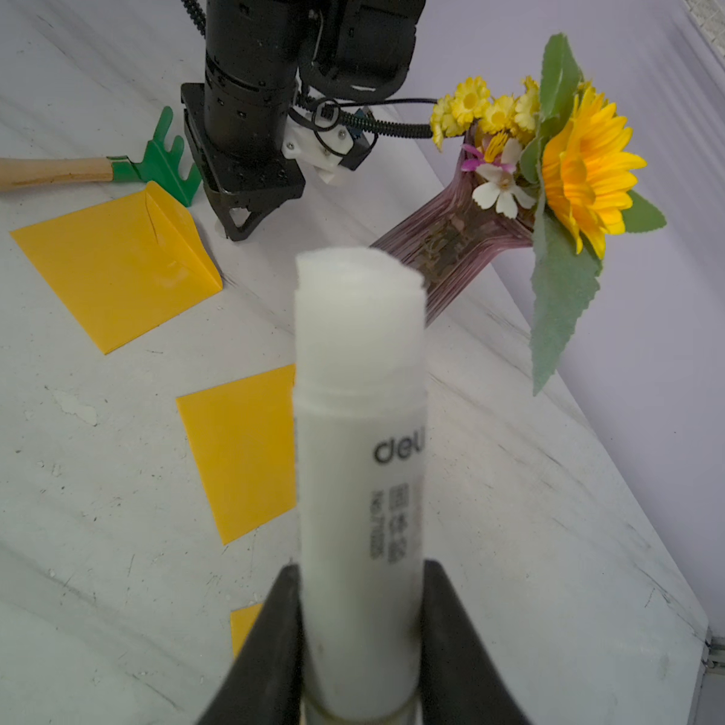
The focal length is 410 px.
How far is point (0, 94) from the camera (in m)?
0.34
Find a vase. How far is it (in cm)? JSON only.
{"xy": [451, 237], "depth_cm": 30.4}
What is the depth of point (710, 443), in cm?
51.4
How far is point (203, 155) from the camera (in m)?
0.29
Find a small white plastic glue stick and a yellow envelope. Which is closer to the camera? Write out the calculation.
Small white plastic glue stick: pixel (358, 396), depth: about 6.5 cm
Yellow envelope: pixel (120, 258), depth: about 33.7 cm
Compare the depths: 6.5 < 33.7
Answer: small white plastic glue stick
